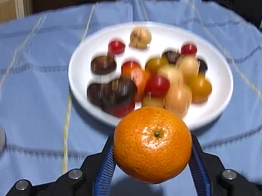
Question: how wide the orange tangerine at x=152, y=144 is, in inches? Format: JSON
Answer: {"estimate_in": 1.7}

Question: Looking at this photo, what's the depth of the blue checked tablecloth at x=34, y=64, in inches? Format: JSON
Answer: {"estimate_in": 11.9}

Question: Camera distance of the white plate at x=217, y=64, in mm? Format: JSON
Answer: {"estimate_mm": 309}

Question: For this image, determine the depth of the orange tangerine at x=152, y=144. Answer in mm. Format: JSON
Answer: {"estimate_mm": 89}

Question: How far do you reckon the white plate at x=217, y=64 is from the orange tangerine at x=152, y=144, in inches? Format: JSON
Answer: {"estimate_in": 10.3}

